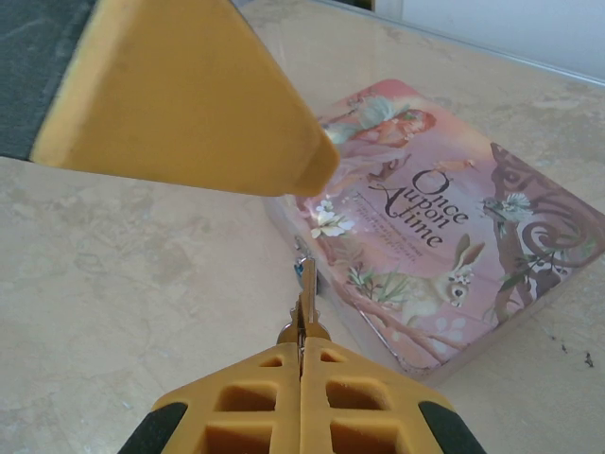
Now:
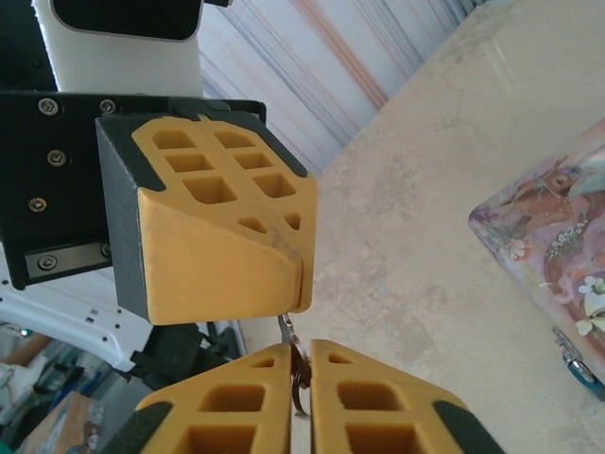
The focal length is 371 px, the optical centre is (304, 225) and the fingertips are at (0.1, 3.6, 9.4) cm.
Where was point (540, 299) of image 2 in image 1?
[290, 214]
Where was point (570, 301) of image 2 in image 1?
[309, 216]
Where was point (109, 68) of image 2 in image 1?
out of view
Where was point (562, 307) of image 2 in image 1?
[304, 220]
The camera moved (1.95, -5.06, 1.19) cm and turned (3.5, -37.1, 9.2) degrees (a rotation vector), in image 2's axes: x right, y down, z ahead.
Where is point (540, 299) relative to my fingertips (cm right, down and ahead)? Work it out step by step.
Match in image 1: (290, 214)
Lens distortion: small
Without the rotation = (290, 214) rotated by (-3.5, 37.1, -9.2) degrees = (562, 218)
Parallax in y = 218 − 299 = -81 px
Pixels from centre = 218 − 225 = -7 px
Depth = (focal length × move down − pixels from centre × move ahead) ÷ parallax = (371 × (-5.06) − (-7) × 1.19) ÷ (-81) = (-1877.26 − (-8.33)) ÷ (-81) = -1868.93 ÷ (-81) = 23.1 cm
Right of the camera ≈ 14.9 cm
Down from the camera ≈ 4.6 cm
Offset = (right, down, depth) − fingertips = (14.9, 4.6, 23.1) − (0.1, 3.6, 9.4) = (14.8, 1.0, 13.7) cm
Between the fingers? no
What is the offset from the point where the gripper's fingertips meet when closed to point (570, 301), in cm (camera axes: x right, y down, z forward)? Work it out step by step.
Match in image 1: (309, 216)
Lens distortion: small
Without the rotation = (309, 216) rotated by (-3.5, 37.1, -9.2) degrees = (591, 216)
Parallax in y = 216 − 301 = -85 px
Pixels from centre = 216 − 225 = -9 px
Depth = (focal length × move down − pixels from centre × move ahead) ÷ parallax = (371 × (-5.06) − (-9) × 1.19) ÷ (-85) = (-1877.26 − (-10.71)) ÷ (-85) = -1866.55 ÷ (-85) = 22.0 cm
Right of the camera ≈ 16.0 cm
Down from the camera ≈ 4.5 cm
Offset = (right, down, depth) − fingertips = (16.0, 4.5, 22.0) − (0.1, 3.6, 9.4) = (15.9, 0.9, 12.6) cm
Between the fingers? no
